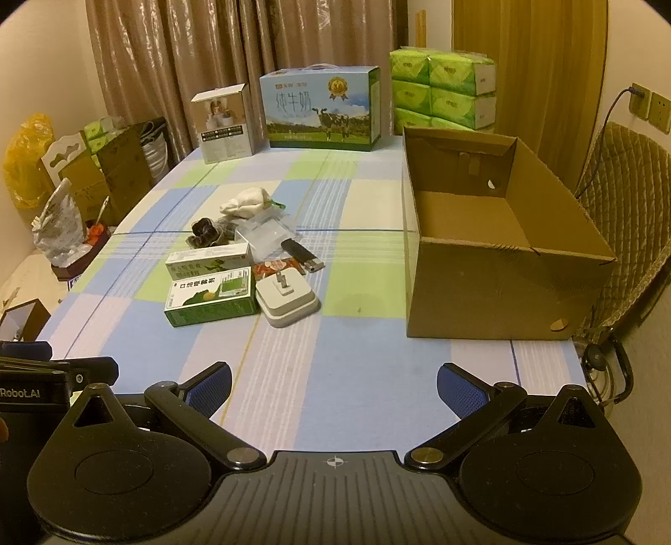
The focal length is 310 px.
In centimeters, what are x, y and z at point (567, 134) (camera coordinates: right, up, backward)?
(72.3, 48.3, -68.2)

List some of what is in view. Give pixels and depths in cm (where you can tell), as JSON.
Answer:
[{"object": "clear bag", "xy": [264, 233]}, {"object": "black lighter", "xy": [302, 254], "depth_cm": 44.7}, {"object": "green medicine box", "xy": [211, 302], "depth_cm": 36.0}, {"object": "white plug adapter", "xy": [286, 301], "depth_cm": 35.6}, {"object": "white-green box", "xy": [208, 261], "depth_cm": 41.4}, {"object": "quilted chair", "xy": [629, 235]}]

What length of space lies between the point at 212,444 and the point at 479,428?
0.06 m

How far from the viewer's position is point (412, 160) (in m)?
0.52

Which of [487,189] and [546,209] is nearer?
[546,209]

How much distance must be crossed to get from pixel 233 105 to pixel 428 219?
1.778ft

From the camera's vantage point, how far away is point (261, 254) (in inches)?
18.38

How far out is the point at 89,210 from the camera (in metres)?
1.06

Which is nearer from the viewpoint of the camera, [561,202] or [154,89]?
[561,202]

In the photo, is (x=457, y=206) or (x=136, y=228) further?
(x=136, y=228)

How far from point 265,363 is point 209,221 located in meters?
0.27

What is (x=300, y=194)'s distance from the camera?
0.59m

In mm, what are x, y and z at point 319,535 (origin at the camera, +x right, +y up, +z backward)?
(-2, -38, -38)

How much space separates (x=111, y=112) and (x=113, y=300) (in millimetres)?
1892

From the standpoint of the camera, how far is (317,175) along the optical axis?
25.02 inches

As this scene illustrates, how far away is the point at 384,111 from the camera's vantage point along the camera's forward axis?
0.80m

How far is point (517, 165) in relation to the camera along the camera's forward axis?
0.46m

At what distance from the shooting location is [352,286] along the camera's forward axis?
0.41m
